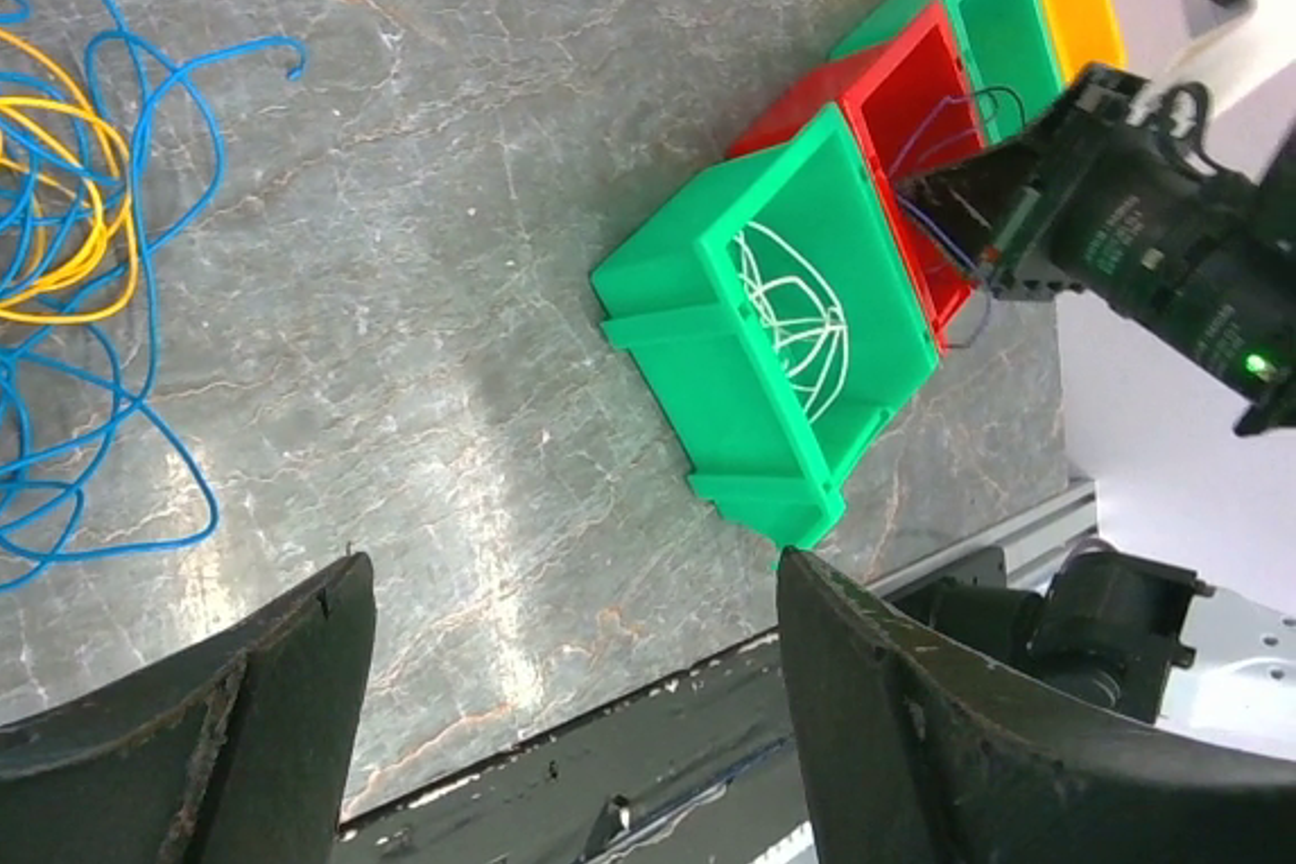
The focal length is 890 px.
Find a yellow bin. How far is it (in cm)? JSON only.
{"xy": [1102, 41], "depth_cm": 60.9}
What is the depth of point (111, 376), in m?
0.267
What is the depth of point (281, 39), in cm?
30.2
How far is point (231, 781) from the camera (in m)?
0.088
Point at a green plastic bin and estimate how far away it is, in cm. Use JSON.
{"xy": [770, 467], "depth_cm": 39.1}
